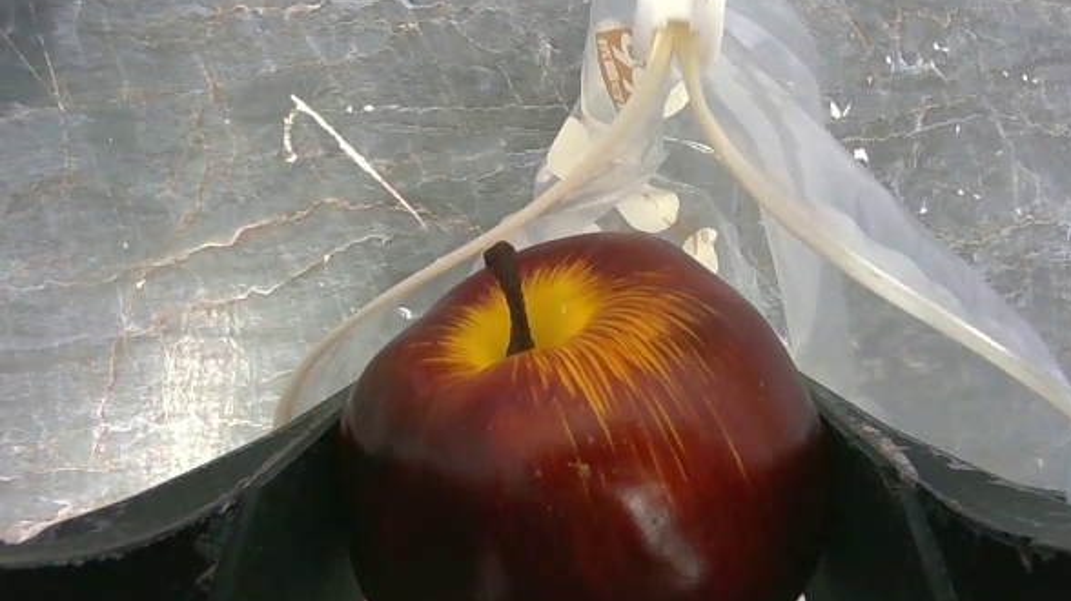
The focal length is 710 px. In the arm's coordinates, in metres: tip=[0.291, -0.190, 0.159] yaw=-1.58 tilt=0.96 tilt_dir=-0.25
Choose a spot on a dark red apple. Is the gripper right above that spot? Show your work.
Dark red apple: pixel (585, 485)
Where the gripper would land: (582, 389)
Gap right in the picture ≈ -0.019 m
Gap up in the picture ≈ -0.006 m
Picture right, in the arm's axes = (cos(yaw), sin(yaw)) = (cos(-1.58), sin(-1.58)) = (-0.009, -1.000)
Picture up, in the arm's axes = (-sin(yaw), cos(yaw)) = (1.000, -0.009)
Move = gap right * picture right + gap up * picture up = -0.019 * (-0.009, -1.000) + (-0.006) * (1.000, -0.009) = (-0.006, 0.019) m
Target = tip + move = (0.291, -0.190) + (-0.006, 0.019) = (0.285, -0.171) m
Length of the move = sqrt((-0.006)^2 + 0.019^2) = 0.01992 m
Lined up (within 0.02 m)? 0.01992 < 0.02, so yes
